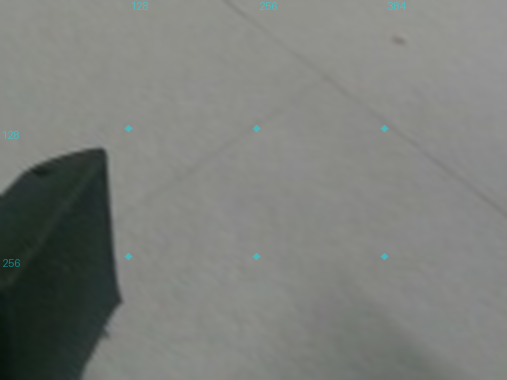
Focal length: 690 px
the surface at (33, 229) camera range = 77 millimeters
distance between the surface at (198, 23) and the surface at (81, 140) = 49 millimeters
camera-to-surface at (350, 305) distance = 142 millimeters
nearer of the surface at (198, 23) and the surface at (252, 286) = the surface at (252, 286)
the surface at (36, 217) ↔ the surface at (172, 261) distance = 69 millimeters
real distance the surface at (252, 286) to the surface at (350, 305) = 21 millimeters
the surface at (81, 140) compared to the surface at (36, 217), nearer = the surface at (36, 217)
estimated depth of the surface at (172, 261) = 147 millimeters
